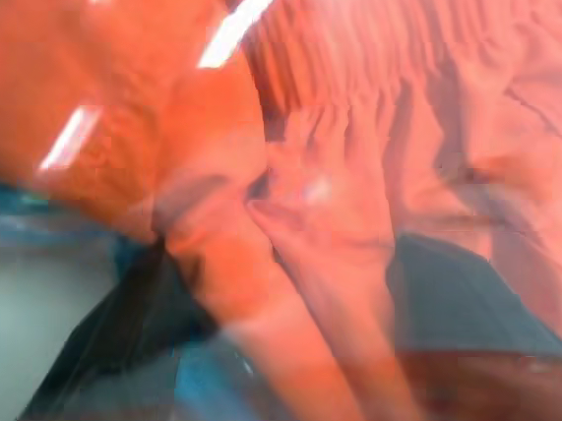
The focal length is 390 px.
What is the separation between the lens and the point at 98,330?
66 mm

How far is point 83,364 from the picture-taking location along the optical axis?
6.2cm

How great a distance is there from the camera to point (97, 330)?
0.217ft

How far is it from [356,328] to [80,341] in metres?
0.051

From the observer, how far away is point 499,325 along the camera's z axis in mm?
66

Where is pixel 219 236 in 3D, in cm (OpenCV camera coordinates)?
(-1.2, 0.5, 7.9)

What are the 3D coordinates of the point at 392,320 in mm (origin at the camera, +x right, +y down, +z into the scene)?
(22, 22, 77)

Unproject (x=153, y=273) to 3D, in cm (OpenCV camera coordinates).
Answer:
(-2.5, 1.2, 7.4)

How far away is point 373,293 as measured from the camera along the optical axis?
8.2 cm

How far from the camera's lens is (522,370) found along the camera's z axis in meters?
0.063

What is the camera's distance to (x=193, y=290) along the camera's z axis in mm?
73

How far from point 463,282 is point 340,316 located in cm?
2.4

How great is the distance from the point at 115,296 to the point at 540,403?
7.1cm

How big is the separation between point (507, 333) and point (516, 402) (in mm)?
12

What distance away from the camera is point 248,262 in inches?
3.08

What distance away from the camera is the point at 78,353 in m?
0.063

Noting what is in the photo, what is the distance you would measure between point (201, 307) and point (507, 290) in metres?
0.055
